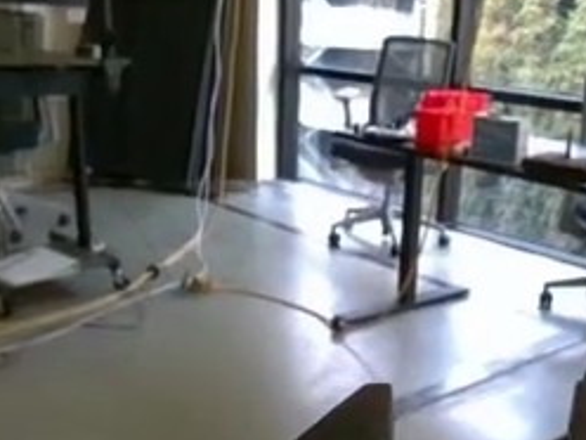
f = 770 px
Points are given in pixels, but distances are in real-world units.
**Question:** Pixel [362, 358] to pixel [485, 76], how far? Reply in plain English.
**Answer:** roughly 1.93 metres

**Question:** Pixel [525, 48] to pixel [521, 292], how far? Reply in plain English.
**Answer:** roughly 1.27 metres

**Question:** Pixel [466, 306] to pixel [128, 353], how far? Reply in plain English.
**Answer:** roughly 1.40 metres

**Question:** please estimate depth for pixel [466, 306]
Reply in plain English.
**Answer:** 3.25 metres, roughly.

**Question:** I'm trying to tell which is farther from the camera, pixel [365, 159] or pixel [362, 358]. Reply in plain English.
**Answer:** Pixel [365, 159], I'd say.

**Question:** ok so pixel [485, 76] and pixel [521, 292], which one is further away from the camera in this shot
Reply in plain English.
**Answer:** Pixel [485, 76] is farther.

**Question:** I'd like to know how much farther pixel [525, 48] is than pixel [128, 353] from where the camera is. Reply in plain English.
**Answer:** Around 0.99 metres deeper.

